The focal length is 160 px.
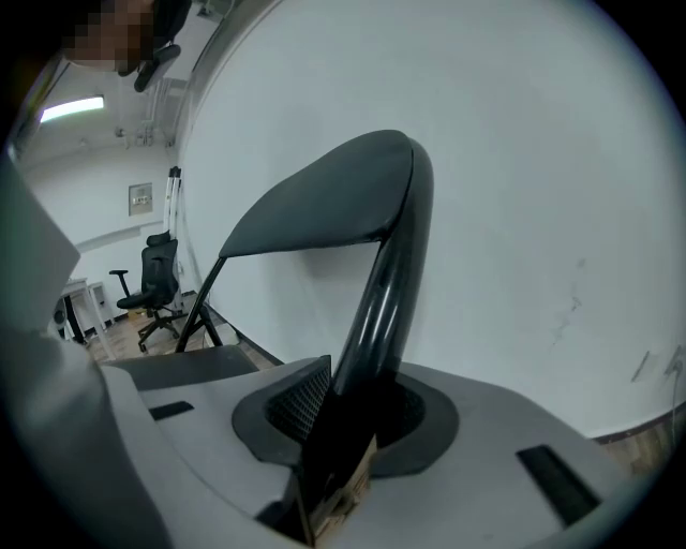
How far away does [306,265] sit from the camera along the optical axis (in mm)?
409

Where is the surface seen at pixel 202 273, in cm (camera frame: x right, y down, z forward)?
(-148.6, -0.5, 136.3)

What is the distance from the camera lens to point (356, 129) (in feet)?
0.787

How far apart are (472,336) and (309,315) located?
1.296 feet

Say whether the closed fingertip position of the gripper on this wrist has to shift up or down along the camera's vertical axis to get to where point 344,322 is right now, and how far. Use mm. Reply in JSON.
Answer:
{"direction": "down", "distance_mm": 63}

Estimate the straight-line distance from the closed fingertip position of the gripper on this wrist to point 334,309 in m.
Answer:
0.285

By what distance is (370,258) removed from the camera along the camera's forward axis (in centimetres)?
30.5

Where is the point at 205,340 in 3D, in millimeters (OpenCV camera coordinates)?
(-1100, 520, 988)

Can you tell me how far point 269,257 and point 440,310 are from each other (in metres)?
0.492

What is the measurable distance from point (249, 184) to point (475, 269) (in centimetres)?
66.2

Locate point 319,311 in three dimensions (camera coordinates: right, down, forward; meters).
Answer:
(-0.067, 0.099, 0.423)

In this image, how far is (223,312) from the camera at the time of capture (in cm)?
111.1

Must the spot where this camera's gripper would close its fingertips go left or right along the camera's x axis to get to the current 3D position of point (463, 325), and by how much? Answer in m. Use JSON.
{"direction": "right", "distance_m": 0.213}

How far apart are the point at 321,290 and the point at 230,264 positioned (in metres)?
0.626

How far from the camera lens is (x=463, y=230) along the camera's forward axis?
213 millimetres

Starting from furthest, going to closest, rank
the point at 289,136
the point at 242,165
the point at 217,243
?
the point at 217,243 > the point at 242,165 > the point at 289,136

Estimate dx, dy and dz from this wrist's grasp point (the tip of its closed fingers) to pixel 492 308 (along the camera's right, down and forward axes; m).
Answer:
(0.246, 0.002, 0.100)

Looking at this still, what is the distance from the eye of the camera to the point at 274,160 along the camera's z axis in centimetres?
37.2

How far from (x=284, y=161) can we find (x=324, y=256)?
0.273 meters

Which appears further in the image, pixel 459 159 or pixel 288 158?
pixel 288 158

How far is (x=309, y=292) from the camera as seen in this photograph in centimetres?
42.8

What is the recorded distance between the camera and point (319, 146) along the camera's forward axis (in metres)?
0.290

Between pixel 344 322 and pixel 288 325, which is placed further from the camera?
pixel 288 325

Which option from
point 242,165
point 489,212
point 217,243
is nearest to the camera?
point 489,212

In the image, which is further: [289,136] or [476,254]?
[289,136]

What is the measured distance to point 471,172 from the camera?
18.2cm

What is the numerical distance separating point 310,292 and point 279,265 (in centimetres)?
14.2
